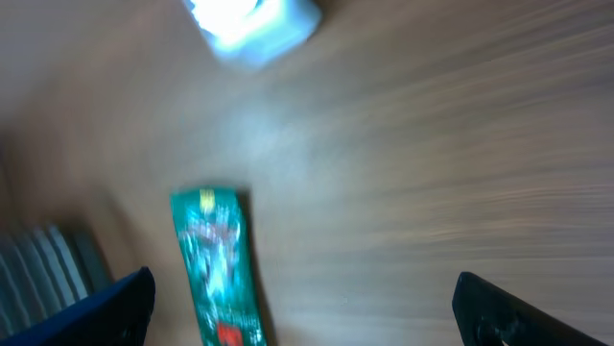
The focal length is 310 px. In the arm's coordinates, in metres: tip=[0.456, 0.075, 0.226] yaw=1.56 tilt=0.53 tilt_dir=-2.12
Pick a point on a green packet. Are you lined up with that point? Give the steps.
Green packet: at (207, 216)
Spot straight below the gripper: (415, 171)
Offset right in the image ≈ -0.262 m
Offset up in the image ≈ -0.082 m
Image right, in the arm's axes = (cos(yaw), sin(yaw)) = (cos(1.56), sin(1.56)) = (0.011, 1.000)
Image up, in the arm's axes = (-sin(yaw), cos(yaw)) = (-1.000, 0.011)
Move = offset right * image right + offset up * image up = -0.262 * (0.011, 1.000) + (-0.082) * (-1.000, 0.011) = (0.079, -0.263) m
Goal = tip + move = (0.456, 0.075) + (0.079, -0.263) = (0.535, -0.188) m
Length of the move = sqrt(0.079^2 + (-0.263)^2) = 0.275 m
Lined up (within 0.02 m)? 0.275 >= 0.02, so no
